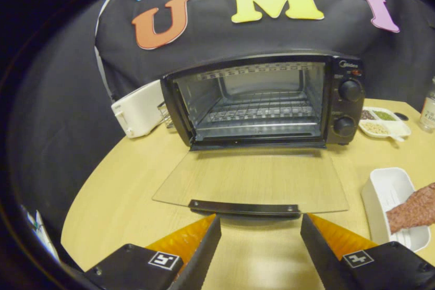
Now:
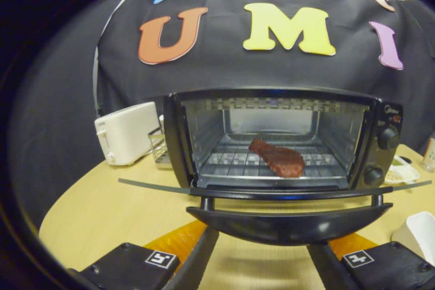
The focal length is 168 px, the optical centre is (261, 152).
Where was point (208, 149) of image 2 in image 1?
[204, 110]
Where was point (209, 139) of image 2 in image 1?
[204, 102]
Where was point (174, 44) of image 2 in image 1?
[168, 29]
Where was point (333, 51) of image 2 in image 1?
[321, 16]
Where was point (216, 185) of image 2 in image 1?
[210, 138]
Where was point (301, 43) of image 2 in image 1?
[288, 11]
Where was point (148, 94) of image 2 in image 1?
[154, 73]
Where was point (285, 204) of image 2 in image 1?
[266, 150]
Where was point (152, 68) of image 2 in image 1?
[152, 52]
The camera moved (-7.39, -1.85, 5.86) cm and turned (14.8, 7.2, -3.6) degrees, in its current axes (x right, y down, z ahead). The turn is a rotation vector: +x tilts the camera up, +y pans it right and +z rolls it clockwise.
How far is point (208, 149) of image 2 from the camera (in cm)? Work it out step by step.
Match in image 1: (204, 110)
Lens distortion: too large to triangulate
Depth ≈ 30.3 cm
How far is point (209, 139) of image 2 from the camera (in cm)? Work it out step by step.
Match in image 1: (204, 102)
Lens distortion: too large to triangulate
Depth ≈ 30.6 cm
